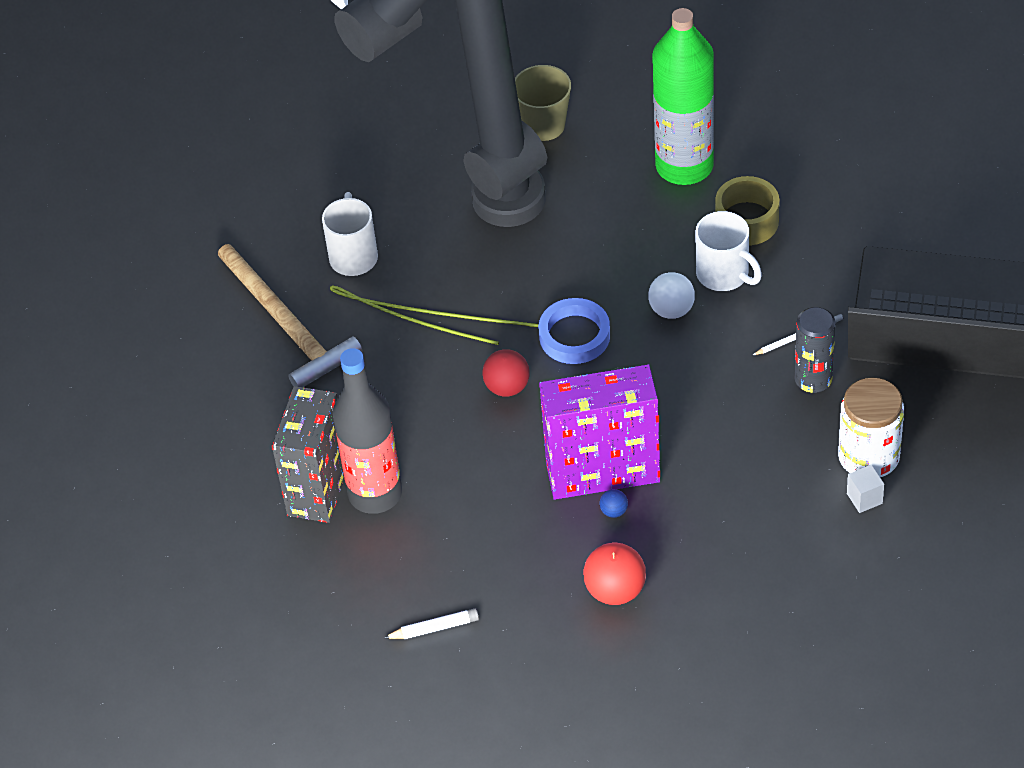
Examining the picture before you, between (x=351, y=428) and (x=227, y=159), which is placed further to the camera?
(x=227, y=159)

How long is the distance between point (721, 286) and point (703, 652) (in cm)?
61.6

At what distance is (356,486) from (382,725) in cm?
34.8

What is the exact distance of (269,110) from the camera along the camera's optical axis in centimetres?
419.9

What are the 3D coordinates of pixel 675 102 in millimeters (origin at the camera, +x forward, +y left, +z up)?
(3914, -237, 408)

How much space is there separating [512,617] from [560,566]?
10.2 centimetres

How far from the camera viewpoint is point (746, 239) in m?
3.864

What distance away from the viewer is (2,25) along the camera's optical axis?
435.0cm

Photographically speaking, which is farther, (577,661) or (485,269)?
(485,269)

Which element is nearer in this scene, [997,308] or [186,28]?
[997,308]

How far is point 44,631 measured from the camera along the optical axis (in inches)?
143.05

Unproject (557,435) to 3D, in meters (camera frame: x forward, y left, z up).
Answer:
(3.600, -0.061, -0.069)

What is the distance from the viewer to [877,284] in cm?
389.8

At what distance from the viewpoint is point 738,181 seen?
398.6 centimetres

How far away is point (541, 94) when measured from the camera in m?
4.137

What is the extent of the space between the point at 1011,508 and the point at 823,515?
25.4cm

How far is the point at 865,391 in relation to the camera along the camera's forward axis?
3.634m
